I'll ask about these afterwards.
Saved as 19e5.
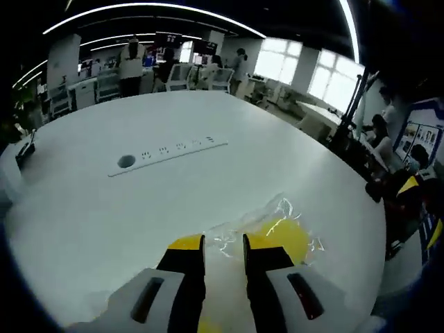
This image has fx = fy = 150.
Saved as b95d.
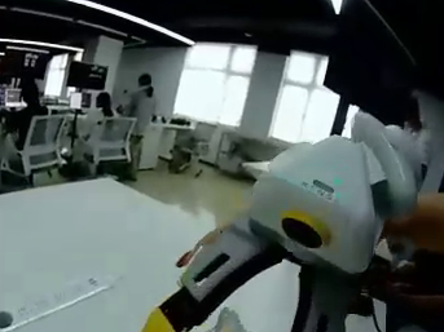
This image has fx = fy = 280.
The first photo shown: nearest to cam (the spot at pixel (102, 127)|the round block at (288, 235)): The round block at (288, 235).
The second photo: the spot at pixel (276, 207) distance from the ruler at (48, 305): 48.5 centimetres.
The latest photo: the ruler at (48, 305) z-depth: 38.0 centimetres.
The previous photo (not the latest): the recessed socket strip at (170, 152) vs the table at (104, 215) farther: The recessed socket strip.
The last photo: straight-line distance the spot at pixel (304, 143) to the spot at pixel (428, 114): 485.8 centimetres.
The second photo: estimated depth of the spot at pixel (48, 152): 234.8 centimetres.
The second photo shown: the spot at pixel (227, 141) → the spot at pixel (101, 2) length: 347.7 centimetres.
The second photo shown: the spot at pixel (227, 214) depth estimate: 324.6 centimetres.
